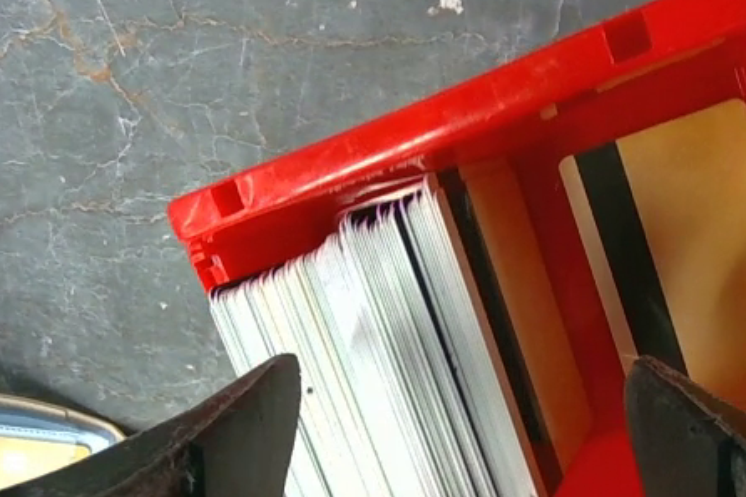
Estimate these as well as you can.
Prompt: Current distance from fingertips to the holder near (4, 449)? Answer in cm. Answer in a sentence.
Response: Measured from the fingertips, the holder near (4, 449) is 23 centimetres away.

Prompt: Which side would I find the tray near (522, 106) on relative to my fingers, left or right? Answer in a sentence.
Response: Relative to the gripper, the tray near (522, 106) is on the right.

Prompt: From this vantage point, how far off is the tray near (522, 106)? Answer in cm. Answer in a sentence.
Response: The range from the camera to the tray near (522, 106) is 12 centimetres.

